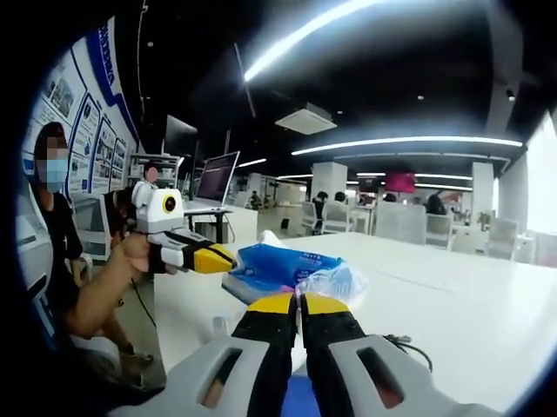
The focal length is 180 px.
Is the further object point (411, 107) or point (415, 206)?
point (411, 107)

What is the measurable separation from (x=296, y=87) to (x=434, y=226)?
3065mm

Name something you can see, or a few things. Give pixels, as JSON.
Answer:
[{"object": "black cable", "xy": [409, 345]}, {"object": "table", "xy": [452, 294]}]

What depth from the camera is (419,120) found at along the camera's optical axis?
9.064 feet

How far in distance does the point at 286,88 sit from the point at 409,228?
110.02 inches

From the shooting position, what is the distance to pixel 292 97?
2.882 m

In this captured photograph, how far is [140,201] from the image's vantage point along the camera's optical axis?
0.203 metres

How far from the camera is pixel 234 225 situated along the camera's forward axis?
2.081 metres

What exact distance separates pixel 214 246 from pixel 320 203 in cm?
355.1

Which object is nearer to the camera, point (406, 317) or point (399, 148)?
point (406, 317)

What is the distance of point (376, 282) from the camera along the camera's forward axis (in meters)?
0.447

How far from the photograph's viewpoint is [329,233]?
11.160 feet

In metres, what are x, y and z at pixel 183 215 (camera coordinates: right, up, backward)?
(-0.187, -0.006, -0.266)

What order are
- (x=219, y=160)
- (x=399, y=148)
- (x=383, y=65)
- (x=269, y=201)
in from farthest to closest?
(x=269, y=201) > (x=399, y=148) > (x=383, y=65) > (x=219, y=160)

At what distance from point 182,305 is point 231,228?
1.845 meters

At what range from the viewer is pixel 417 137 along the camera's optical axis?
312.9 cm

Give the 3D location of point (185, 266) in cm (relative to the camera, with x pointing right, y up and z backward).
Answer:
(-14.5, -7.2, -20.4)

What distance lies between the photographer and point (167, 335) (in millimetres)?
174
